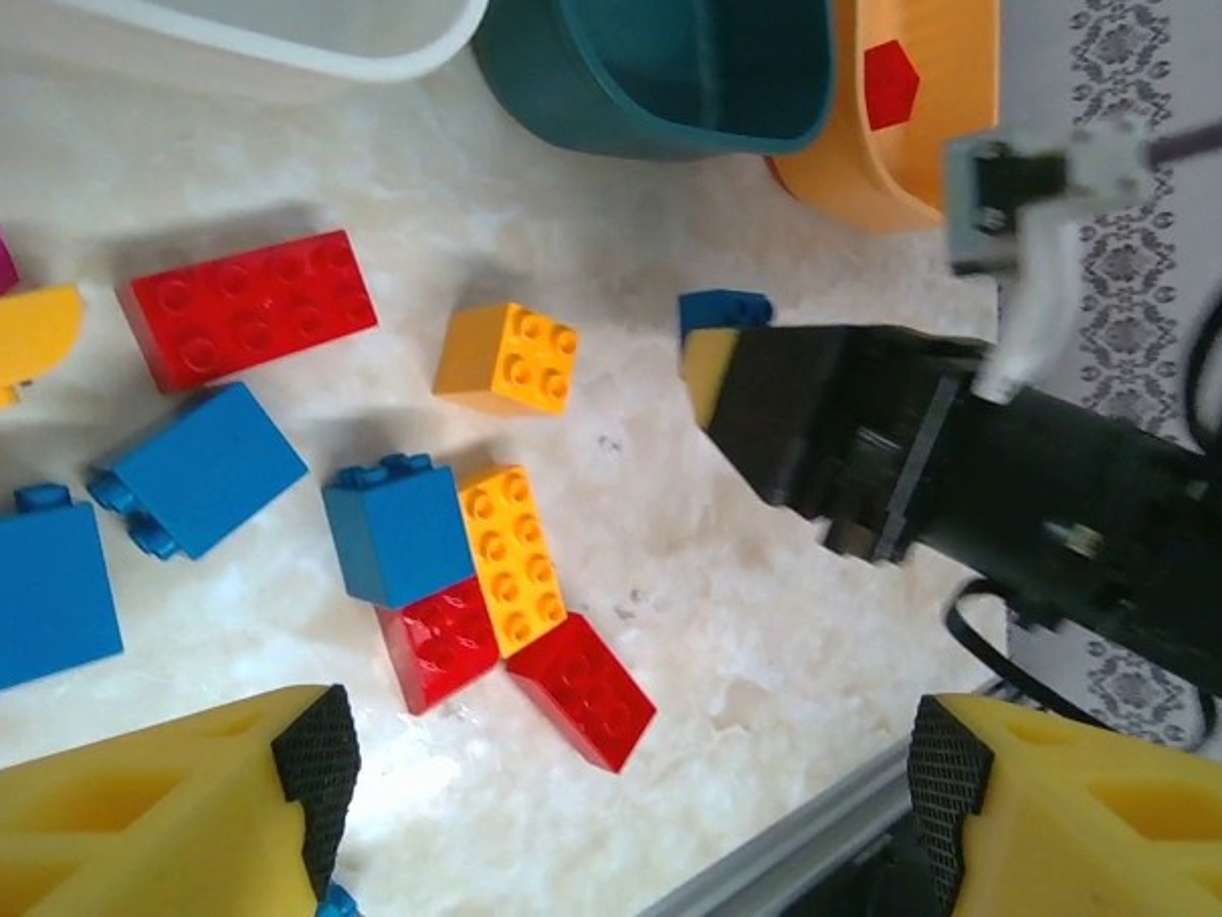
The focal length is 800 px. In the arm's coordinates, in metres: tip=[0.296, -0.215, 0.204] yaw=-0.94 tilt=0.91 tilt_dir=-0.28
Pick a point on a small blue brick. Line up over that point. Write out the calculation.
Small blue brick: pixel (211, 463)
Spot straight below the gripper: (160, 579)
Gap right in the picture ≈ 0.002 m
Gap up in the picture ≈ 0.033 m
Picture right, in the arm's axes = (cos(yaw), sin(yaw)) = (cos(-0.94), sin(-0.94)) = (0.590, -0.808)
Picture up, in the arm's axes = (-sin(yaw), cos(yaw)) = (0.808, 0.590)
Move = gap right × picture right + gap up × picture up = 0.002 × (0.590, -0.808) + 0.033 × (0.808, 0.590) = (0.028, 0.018) m
Goal = tip + move = (0.296, -0.215) + (0.028, 0.018) = (0.324, -0.197) m
Length of the move = √(0.028² + 0.018²) = 0.033 m
Lined up to begin with (within 0.02 m)? 0.033 ≥ 0.02, so no
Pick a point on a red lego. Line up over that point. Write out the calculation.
Red lego: pixel (217, 320)
Spot straight below the gripper: (160, 579)
Gap right in the picture ≈ 0.005 m
Gap up in the picture ≈ 0.073 m
Picture right, in the arm's axes = (cos(yaw), sin(yaw)) = (cos(-0.94), sin(-0.94)) = (0.590, -0.808)
Picture up, in the arm's axes = (-sin(yaw), cos(yaw)) = (0.808, 0.590)
Move = gap right × picture right + gap up × picture up = 0.005 × (0.590, -0.808) + 0.073 × (0.808, 0.590) = (0.062, 0.039) m
Goal = tip + move = (0.296, -0.215) + (0.062, 0.039) = (0.358, -0.176) m
Length of the move = √(0.062² + 0.039²) = 0.073 m
Lined up to begin with (within 0.02 m)? 0.073 ≥ 0.02, so no
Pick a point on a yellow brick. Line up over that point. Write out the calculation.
Yellow brick: pixel (507, 360)
Spot straight below the gripper: (160, 579)
Gap right in the picture ≈ 0.090 m
Gap up in the picture ≈ 0.069 m
Picture right, in the arm's axes = (cos(yaw), sin(yaw)) = (cos(-0.94), sin(-0.94)) = (0.590, -0.808)
Picture up, in the arm's axes = (-sin(yaw), cos(yaw)) = (0.808, 0.590)
Move = gap right × picture right + gap up × picture up = 0.090 × (0.590, -0.808) + 0.069 × (0.808, 0.590) = (0.109, -0.032) m
Goal = tip + move = (0.296, -0.215) + (0.109, -0.032) = (0.405, -0.247) m
Length of the move = √(0.109² + (-0.032)²) = 0.114 m
Lined up to begin with (within 0.02 m)? 0.114 ≥ 0.02, so no
